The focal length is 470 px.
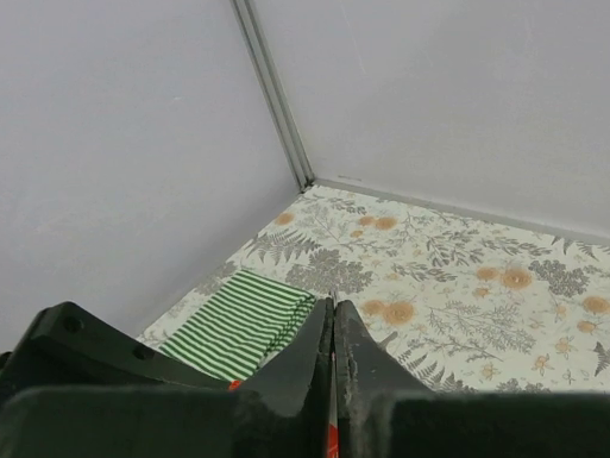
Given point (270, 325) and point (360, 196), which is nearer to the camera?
point (270, 325)

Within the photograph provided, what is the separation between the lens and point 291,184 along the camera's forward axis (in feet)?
3.464

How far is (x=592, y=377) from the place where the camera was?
48.3cm

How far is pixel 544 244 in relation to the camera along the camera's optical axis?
0.667 m

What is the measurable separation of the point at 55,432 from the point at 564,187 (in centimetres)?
74.1

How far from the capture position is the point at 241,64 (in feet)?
2.961

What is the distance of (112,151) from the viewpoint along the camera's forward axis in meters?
0.769

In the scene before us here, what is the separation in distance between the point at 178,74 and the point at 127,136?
140 mm

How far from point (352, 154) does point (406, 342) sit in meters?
0.440

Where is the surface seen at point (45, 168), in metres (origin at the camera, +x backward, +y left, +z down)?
(-0.708, 0.377, -0.088)

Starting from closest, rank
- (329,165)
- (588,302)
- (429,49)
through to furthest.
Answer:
1. (588,302)
2. (429,49)
3. (329,165)

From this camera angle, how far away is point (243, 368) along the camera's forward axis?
631 mm

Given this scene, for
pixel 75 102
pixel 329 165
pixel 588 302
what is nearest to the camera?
pixel 588 302

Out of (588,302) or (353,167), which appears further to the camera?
(353,167)

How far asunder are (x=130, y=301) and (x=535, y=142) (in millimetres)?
712

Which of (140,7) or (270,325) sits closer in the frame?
(270,325)

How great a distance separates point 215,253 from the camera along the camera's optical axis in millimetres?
947

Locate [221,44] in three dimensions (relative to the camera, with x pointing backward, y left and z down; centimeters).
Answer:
(-86.4, 14.8, -33.1)

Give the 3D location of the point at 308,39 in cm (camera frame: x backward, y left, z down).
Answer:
(-81.9, -0.7, -32.6)

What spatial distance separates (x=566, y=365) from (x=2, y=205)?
76.6 cm

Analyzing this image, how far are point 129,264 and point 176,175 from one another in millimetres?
177

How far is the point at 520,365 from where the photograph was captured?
523 mm

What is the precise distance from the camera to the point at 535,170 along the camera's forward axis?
671 mm
